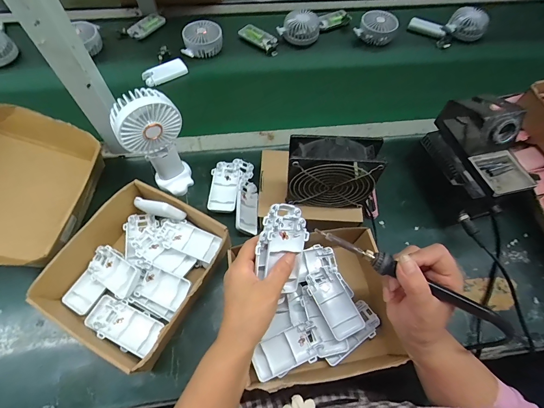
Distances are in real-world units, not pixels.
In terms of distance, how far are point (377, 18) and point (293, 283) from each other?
706 mm

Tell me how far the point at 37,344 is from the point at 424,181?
643 mm

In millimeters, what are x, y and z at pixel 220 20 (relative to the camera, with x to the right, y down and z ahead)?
(-131, -468, 755)

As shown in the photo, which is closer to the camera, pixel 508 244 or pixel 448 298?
pixel 448 298

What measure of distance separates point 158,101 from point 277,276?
0.268 meters

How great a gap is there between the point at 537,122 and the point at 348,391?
586 mm

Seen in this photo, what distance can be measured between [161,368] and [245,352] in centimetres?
16.8

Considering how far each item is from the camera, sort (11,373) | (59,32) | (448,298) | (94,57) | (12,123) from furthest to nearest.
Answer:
1. (94,57)
2. (12,123)
3. (11,373)
4. (59,32)
5. (448,298)

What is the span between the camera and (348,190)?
0.414 metres

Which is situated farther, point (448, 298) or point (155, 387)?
point (155, 387)

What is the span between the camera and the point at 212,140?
1.900 feet

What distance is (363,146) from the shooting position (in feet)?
1.251

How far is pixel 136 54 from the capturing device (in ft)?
2.312

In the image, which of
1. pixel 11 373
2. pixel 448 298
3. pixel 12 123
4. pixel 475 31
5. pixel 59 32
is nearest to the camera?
pixel 448 298

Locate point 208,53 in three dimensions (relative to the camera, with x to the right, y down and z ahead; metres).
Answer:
(-0.149, -0.355, 0.697)

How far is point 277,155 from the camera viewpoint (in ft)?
1.593

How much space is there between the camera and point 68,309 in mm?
418

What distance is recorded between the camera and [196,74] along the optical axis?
68.6 centimetres

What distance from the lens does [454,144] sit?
0.474m

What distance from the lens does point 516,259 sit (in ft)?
1.570

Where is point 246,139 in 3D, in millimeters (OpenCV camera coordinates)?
(-50, -126, 582)

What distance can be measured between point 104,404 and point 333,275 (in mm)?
345
